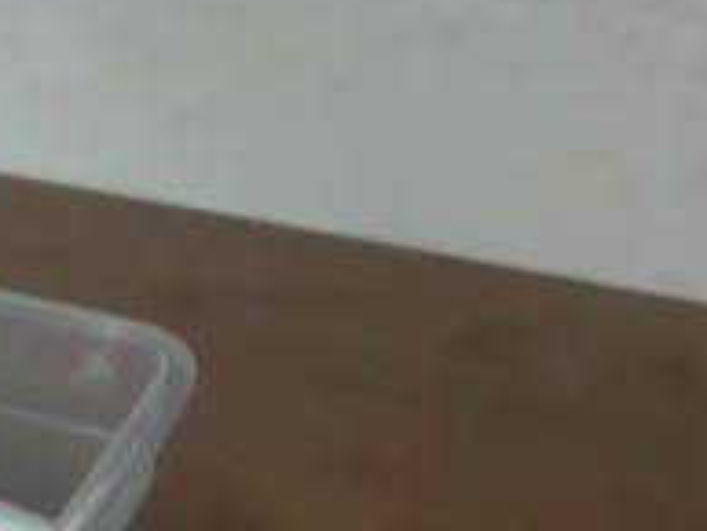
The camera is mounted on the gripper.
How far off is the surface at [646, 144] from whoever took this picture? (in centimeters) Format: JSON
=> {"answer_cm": 59.7}
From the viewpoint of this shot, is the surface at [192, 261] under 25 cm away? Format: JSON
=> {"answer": false}
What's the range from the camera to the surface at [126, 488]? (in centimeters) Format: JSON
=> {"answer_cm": 24.5}
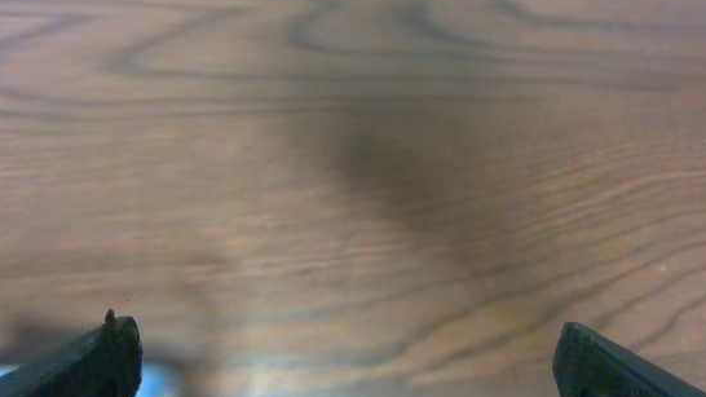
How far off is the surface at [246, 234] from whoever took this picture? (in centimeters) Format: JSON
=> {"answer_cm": 28.7}
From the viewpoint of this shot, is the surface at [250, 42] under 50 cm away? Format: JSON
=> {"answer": true}
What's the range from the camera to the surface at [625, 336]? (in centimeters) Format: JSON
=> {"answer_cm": 28.0}
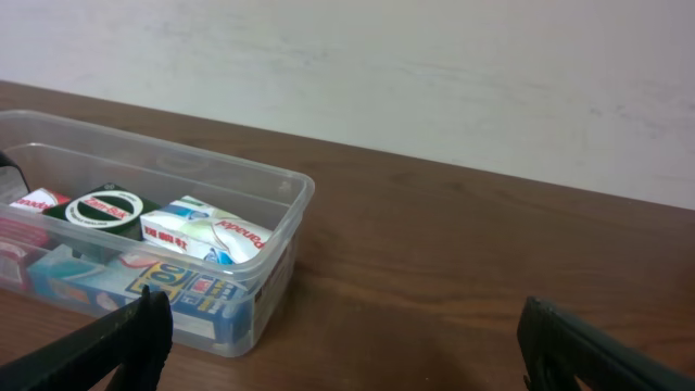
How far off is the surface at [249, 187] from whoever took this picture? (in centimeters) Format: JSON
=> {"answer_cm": 32.4}
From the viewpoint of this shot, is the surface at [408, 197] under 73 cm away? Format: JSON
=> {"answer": true}
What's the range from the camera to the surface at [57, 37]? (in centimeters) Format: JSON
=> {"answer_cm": 62.9}
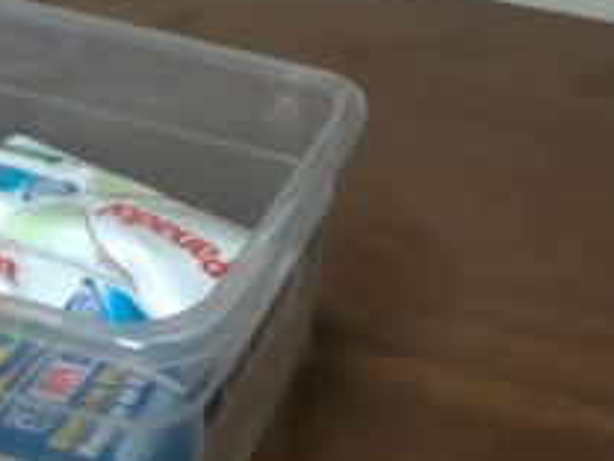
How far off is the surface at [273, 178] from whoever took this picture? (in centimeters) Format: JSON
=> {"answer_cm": 32.9}
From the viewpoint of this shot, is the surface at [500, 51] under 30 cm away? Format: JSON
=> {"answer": false}
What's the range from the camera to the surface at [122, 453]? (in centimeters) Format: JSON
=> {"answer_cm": 24.2}
